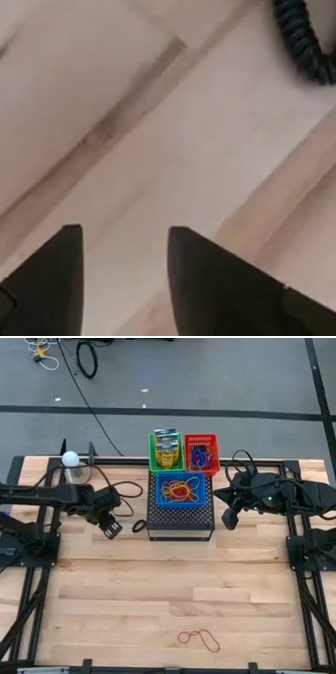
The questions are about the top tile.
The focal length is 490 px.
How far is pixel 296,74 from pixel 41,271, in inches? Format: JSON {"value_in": 4.7}
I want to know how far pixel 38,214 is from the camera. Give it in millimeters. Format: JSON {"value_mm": 154}
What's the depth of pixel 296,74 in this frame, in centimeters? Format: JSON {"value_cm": 16.8}
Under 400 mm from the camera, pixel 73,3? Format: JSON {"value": true}
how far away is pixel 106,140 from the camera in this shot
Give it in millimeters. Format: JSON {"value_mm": 157}
